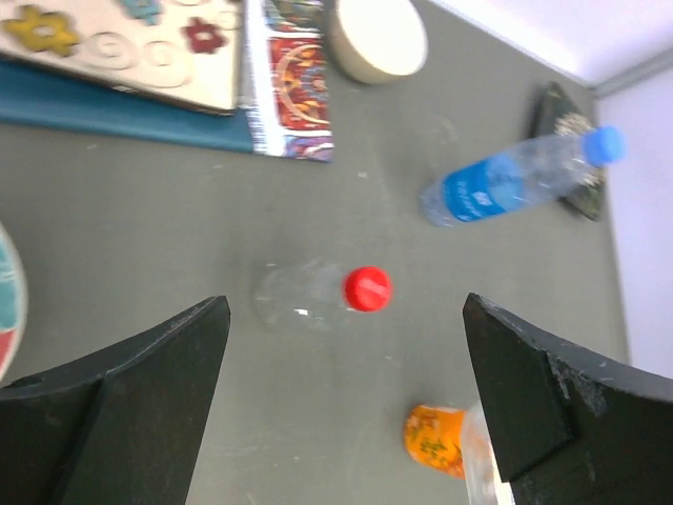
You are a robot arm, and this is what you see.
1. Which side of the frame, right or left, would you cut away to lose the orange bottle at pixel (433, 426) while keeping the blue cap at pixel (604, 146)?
left
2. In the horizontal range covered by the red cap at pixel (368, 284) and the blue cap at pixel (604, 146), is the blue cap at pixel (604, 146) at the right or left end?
right
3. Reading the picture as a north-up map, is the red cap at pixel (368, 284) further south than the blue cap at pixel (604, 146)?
yes
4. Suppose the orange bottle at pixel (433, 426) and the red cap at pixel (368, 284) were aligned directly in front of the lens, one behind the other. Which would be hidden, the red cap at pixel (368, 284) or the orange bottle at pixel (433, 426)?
the orange bottle
